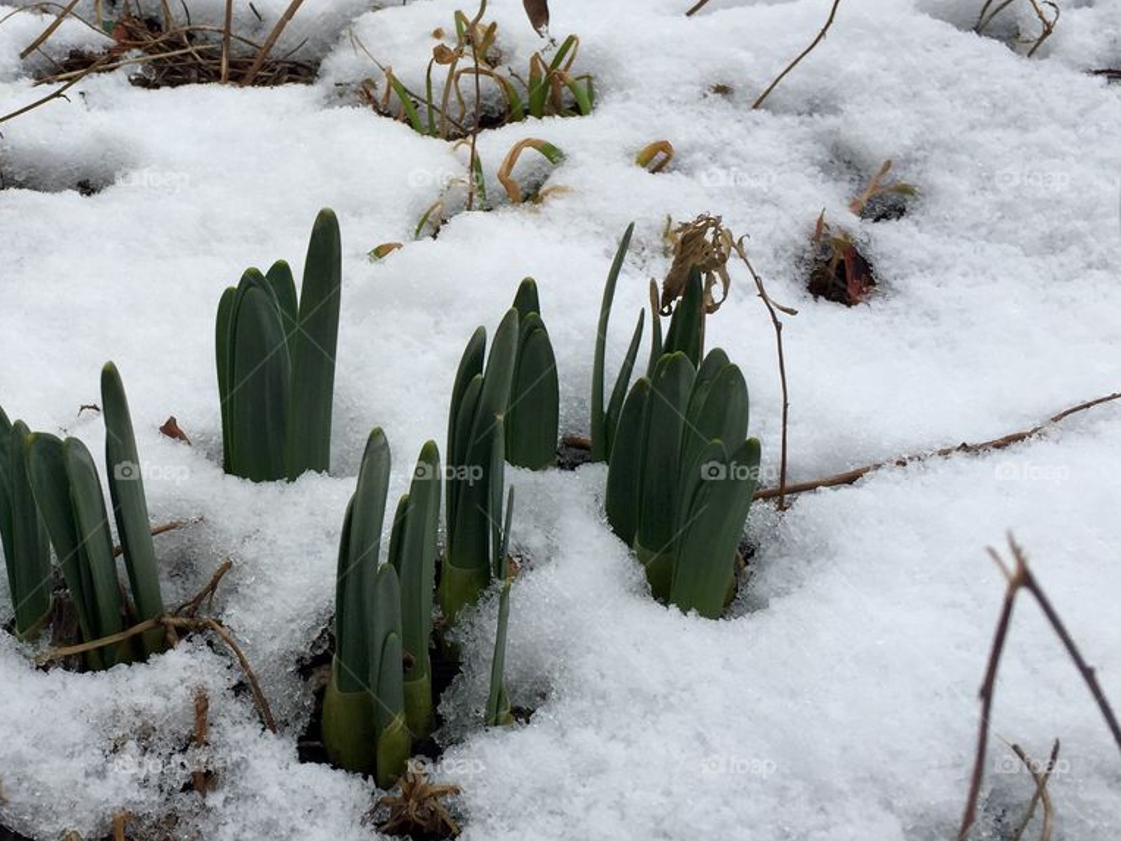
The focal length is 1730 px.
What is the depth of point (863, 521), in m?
0.56
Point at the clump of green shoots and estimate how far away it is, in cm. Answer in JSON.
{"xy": [675, 448], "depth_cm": 52.2}
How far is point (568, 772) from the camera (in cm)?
49.6
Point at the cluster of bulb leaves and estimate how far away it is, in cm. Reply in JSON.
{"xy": [399, 590], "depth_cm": 48.1}
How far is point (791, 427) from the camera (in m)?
0.59
